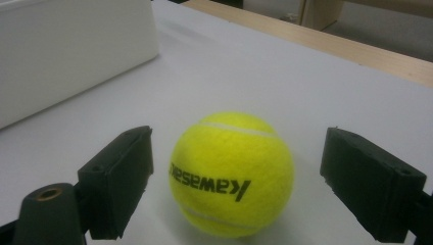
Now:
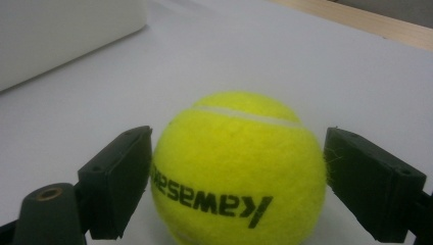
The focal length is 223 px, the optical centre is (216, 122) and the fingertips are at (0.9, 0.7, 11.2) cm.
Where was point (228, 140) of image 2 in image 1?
[222, 144]
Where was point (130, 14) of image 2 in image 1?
[145, 46]
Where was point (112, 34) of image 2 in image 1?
[130, 62]
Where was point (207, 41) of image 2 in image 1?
[211, 68]
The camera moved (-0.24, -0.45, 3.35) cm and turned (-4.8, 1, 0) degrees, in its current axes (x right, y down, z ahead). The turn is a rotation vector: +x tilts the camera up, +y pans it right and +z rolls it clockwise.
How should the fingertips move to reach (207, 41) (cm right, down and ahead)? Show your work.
In image 1: (211, 68)
Lens distortion: small
With the camera's turn undone = (211, 68) rotated by (4.8, -1, 0) degrees = (207, 48)
Shift in y = 48 - 41 = 7 px, too small to triangulate
Depth ~ 22.0 cm
Right of the camera = (x - centre x) * depth / focal length = (207 - 216) * 22.0 / 223 = -0.9 cm
Down from the camera = (y - centre y) * depth / focal length = (41 - 122) * 22.0 / 223 = -8.0 cm
Offset = (right, down, depth) - fingertips = (-0.9, -8.0, 22.0) - (0.9, 0.7, 11.2) = (-1.8, -8.7, 10.8) cm
Is that point where the fingertips would close? no
